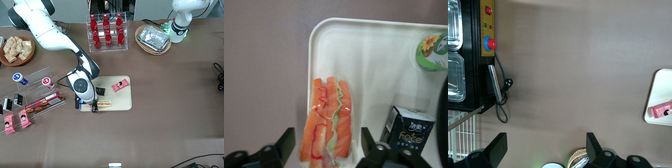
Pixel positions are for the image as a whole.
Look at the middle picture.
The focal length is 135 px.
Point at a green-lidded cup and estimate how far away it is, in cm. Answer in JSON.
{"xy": [432, 52], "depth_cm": 15.5}
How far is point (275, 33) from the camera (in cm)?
18.6
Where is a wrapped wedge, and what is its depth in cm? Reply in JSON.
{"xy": [327, 140], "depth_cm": 11.9}
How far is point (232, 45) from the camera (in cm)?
19.1
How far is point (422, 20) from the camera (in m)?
0.179
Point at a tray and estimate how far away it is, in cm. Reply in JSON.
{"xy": [370, 52], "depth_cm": 18.7}
